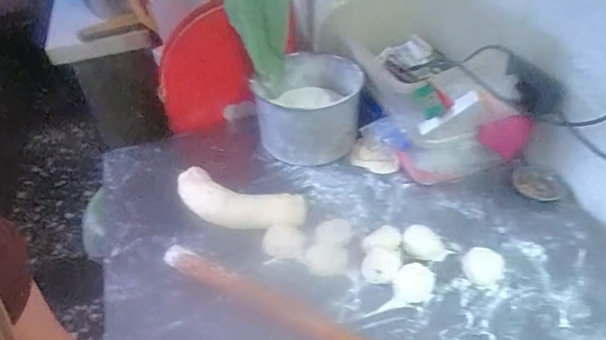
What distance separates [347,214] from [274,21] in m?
0.41

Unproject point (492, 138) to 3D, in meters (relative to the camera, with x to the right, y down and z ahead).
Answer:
(0.332, -0.056, 0.773)

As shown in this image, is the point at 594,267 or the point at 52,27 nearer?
the point at 594,267

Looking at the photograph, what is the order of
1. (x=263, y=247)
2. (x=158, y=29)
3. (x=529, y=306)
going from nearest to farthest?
(x=529, y=306)
(x=263, y=247)
(x=158, y=29)

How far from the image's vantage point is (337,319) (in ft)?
2.06

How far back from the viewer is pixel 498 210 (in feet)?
2.45

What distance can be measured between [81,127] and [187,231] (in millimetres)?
925

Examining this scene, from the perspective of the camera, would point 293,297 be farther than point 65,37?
No

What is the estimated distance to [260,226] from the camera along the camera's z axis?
0.73 metres

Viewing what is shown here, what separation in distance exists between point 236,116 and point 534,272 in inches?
25.68

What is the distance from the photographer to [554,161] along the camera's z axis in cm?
73.9

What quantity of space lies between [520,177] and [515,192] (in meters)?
0.06

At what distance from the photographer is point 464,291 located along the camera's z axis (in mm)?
639

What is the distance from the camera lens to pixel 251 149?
3.011 feet

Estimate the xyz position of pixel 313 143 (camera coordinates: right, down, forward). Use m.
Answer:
(0.019, -0.048, 0.799)

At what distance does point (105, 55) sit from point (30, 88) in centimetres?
29.6

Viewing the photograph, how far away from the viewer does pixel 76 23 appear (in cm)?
140.4

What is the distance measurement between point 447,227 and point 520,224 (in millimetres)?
117

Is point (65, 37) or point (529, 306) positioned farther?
point (65, 37)

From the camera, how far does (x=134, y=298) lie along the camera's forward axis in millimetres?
654

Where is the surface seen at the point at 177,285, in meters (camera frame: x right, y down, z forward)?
(-0.189, 0.175, 0.664)

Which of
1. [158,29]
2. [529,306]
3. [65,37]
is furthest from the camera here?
[65,37]

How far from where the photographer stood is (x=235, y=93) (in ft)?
3.19
